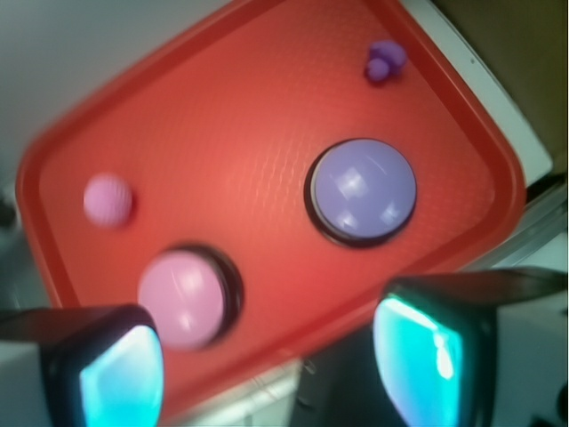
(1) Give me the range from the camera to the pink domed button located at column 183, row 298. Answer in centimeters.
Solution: Its depth is about 22.0 cm.
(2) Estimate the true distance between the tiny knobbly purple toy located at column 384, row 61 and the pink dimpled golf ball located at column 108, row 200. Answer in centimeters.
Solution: About 26.2 cm, straight-line.
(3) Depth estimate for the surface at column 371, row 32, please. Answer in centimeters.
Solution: Maybe 25.9 cm.
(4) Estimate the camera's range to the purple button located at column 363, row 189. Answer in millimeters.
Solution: Around 211 mm.
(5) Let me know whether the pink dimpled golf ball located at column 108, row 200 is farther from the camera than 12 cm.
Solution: yes
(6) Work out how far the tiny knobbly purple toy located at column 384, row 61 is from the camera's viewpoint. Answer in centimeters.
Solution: It's 23.4 cm away.
